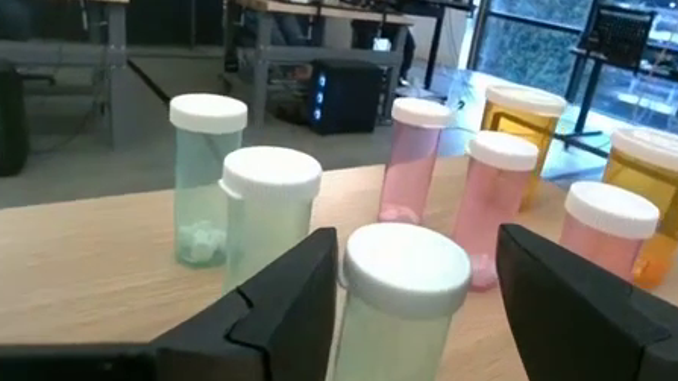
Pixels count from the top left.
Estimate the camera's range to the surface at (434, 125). ~21.7cm.
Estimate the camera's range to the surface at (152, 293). ~17.6cm.
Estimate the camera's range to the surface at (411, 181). ~23.3cm.
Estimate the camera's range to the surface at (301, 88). ~353.9cm.
